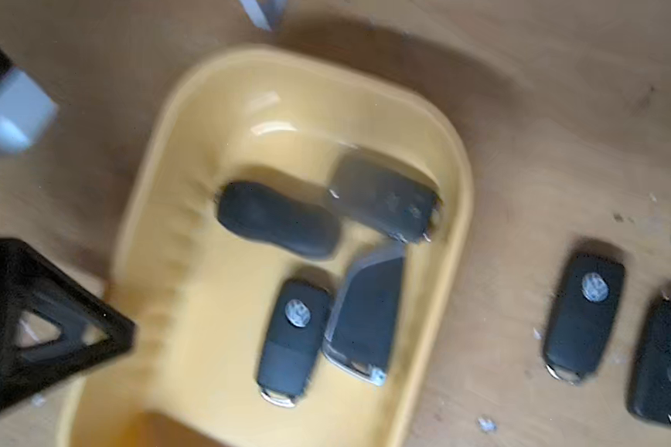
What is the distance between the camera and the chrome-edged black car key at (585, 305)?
Approximately 28.9 cm
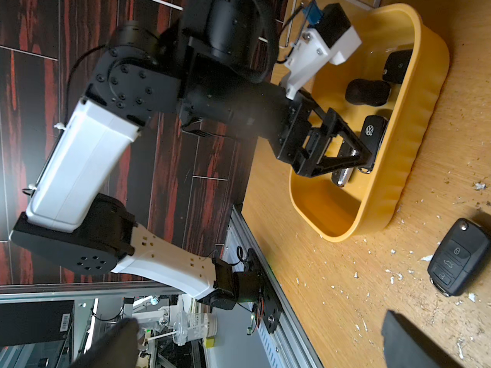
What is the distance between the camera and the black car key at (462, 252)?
Approximately 22.1 cm
